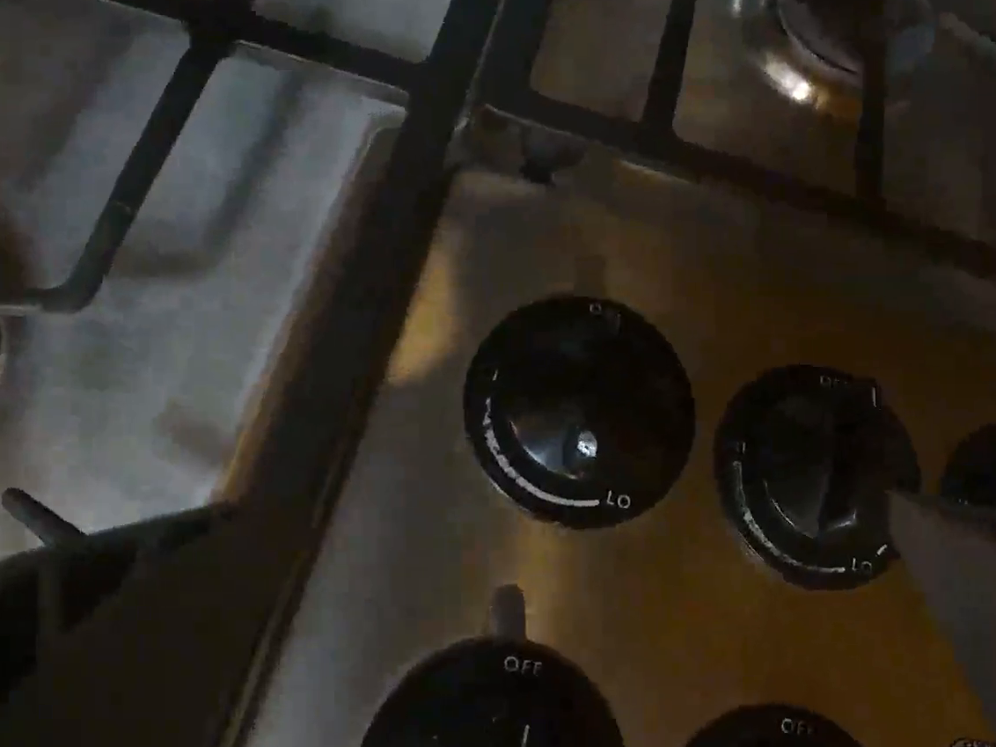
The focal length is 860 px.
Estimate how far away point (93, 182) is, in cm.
24.4
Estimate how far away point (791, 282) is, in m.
0.28
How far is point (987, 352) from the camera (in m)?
0.29
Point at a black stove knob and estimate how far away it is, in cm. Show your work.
Pixel: (581, 400)
Endpoints: (500, 323), (657, 499)
Size in the image = sqrt((657 - 500)**2 + (499 - 323)**2) = 236 px
Physical size ~ 6.7 cm
Distance from the camera = focal length * physical size / size in the image = 860 * 6.7 / 236 = 24.4 cm
